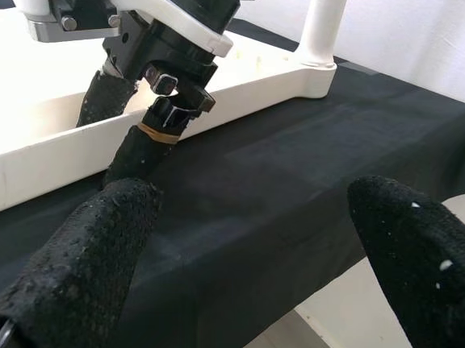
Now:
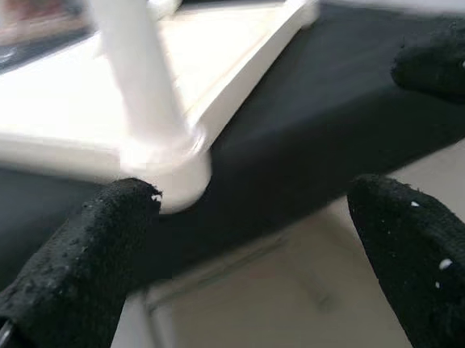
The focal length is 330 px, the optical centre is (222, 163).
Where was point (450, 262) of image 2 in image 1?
on the gripper
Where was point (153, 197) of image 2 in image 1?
on the gripper
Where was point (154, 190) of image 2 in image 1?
on the gripper
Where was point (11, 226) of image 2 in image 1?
out of view
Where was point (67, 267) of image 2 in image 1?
on the gripper
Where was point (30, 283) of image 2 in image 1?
on the gripper
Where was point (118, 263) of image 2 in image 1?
on the gripper
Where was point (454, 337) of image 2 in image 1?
on the gripper
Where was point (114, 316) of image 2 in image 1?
on the gripper
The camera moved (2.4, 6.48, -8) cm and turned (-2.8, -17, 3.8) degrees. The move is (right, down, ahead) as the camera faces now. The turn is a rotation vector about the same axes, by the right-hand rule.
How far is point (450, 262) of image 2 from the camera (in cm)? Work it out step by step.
In image 1: it moves with the camera, so can't triangulate
Depth ~ 6.0 cm
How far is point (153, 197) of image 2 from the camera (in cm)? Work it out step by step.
In image 1: it moves with the camera, so can't triangulate
Depth ~ 9.8 cm
